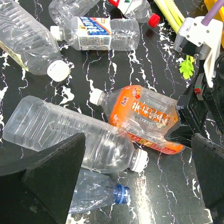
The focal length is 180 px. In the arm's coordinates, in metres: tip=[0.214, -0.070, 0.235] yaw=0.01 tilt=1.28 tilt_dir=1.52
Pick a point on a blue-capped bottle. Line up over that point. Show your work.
Blue-capped bottle: pixel (97, 196)
Going straight down, the gripper lands at: (118, 163)
Offset right in the picture ≈ -0.029 m
Offset up in the picture ≈ -0.050 m
Picture right, in the arm's axes = (cos(yaw), sin(yaw)) = (cos(0.01), sin(0.01)) = (1.000, 0.010)
Picture up, in the arm's axes = (-sin(yaw), cos(yaw)) = (-0.010, 1.000)
Move = offset right × picture right + offset up × picture up = -0.029 × (1.000, 0.010) + (-0.050) × (-0.010, 1.000) = (-0.029, -0.050) m
Goal = tip + move = (0.214, -0.070) + (-0.029, -0.050) = (0.185, -0.120) m
Distance to move = √((-0.029)² + (-0.050)²) = 0.058 m
Already lined up (within 0.02 m)? 0.058 ≥ 0.02, so no
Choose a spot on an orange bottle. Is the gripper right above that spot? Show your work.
Orange bottle: pixel (141, 119)
Going straight down, the gripper lands at: (118, 163)
Offset right in the picture ≈ 0.036 m
Offset up in the picture ≈ 0.077 m
Picture right, in the arm's axes = (cos(yaw), sin(yaw)) = (cos(0.01), sin(0.01)) = (1.000, 0.010)
Picture up, in the arm's axes = (-sin(yaw), cos(yaw)) = (-0.010, 1.000)
Move = offset right × picture right + offset up × picture up = 0.036 × (1.000, 0.010) + 0.077 × (-0.010, 1.000) = (0.035, 0.077) m
Goal = tip + move = (0.214, -0.070) + (0.035, 0.077) = (0.249, 0.007) m
Distance to move = √(0.035² + 0.077²) = 0.085 m
Lined up (within 0.02 m)? 0.085 ≥ 0.02, so no
